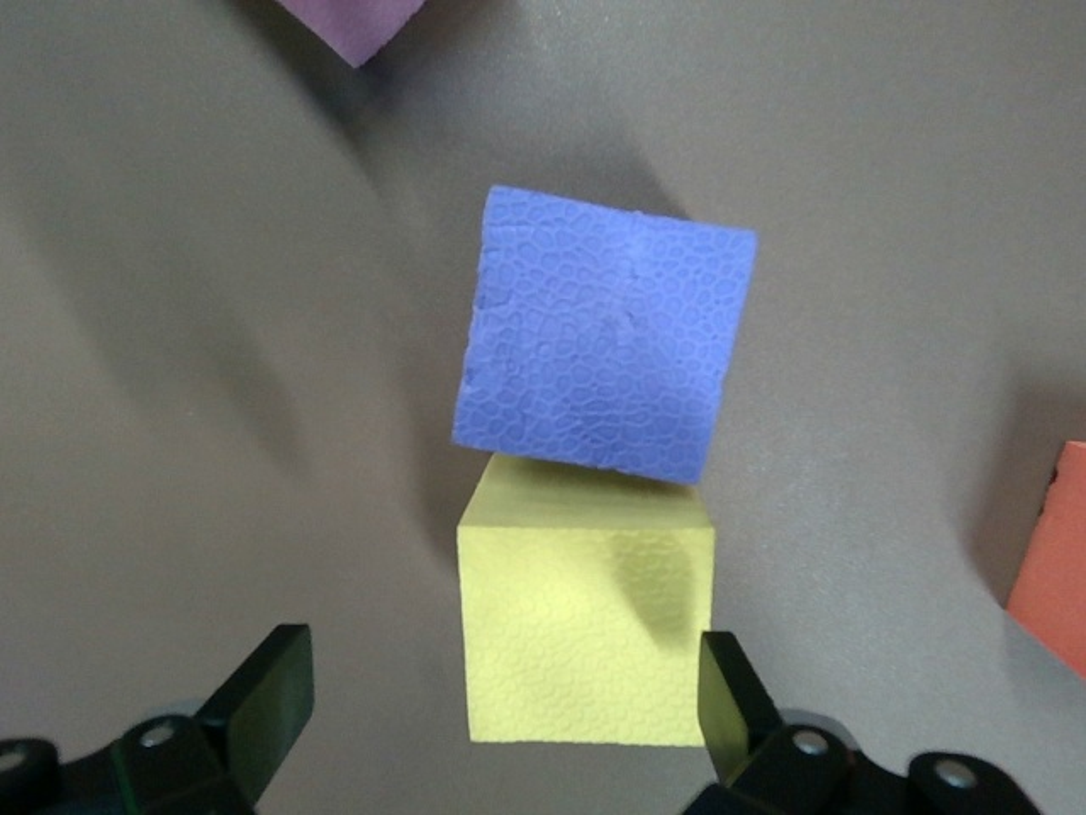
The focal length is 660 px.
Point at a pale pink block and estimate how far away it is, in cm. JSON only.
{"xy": [357, 26], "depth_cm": 16.8}
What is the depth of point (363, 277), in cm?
20.3
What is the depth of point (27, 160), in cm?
19.8
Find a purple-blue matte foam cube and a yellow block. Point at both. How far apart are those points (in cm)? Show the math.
Purple-blue matte foam cube: pixel (608, 309), depth ≈ 14.3 cm
Yellow block: pixel (586, 564), depth ≈ 15.4 cm
Offset in the image plane ≈ 5.8 cm
Depth offset = 15.4 − 14.3 = 1.1 cm
Straight-line distance = √(offset in the image plane² + depth offset²) = √(5.8² + 1.1²) = 5.9 cm
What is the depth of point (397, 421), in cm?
21.3
